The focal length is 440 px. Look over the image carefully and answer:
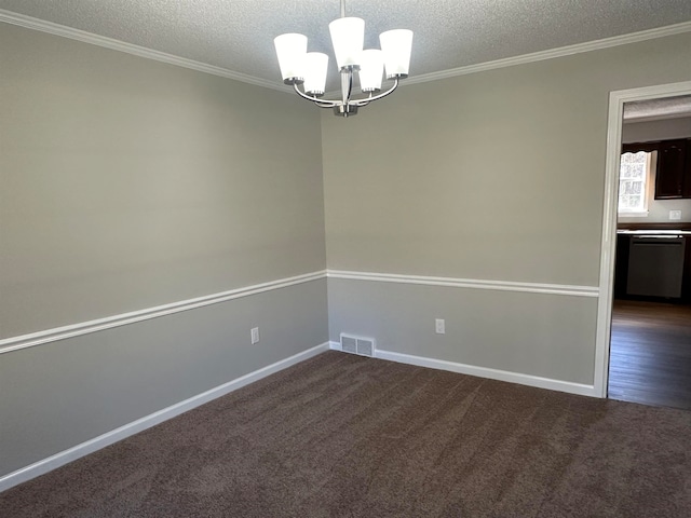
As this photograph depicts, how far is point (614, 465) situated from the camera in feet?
7.61

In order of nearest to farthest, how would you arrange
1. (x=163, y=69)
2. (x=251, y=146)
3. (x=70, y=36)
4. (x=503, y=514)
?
(x=503, y=514) → (x=70, y=36) → (x=163, y=69) → (x=251, y=146)

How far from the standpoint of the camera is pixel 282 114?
3621mm

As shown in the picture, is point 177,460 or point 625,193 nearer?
point 177,460

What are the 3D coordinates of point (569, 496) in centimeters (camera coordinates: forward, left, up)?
(209, -106, -112)

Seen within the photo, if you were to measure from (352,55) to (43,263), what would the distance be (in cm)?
190

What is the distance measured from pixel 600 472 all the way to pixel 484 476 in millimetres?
602

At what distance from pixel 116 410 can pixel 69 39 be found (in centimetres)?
211

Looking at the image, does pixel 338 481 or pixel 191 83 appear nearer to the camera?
pixel 338 481

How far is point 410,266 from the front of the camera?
12.2 ft

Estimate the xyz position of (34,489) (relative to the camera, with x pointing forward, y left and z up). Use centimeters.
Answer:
(224, 158, -117)

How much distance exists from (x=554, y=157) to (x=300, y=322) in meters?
2.40

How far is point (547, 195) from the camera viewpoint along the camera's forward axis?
10.1 feet

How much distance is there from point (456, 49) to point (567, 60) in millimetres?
764

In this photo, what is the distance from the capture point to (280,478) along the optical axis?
230cm

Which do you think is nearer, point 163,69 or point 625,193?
point 163,69

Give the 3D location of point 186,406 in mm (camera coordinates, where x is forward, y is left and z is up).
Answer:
(3057, 1100, -1018)

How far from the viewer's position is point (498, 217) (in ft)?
10.8

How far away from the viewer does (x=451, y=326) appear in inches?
142

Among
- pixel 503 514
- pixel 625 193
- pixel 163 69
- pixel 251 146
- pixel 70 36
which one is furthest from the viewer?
pixel 625 193

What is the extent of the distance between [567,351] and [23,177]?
3495mm

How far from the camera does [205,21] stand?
228cm

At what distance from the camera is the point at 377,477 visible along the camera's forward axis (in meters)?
2.28
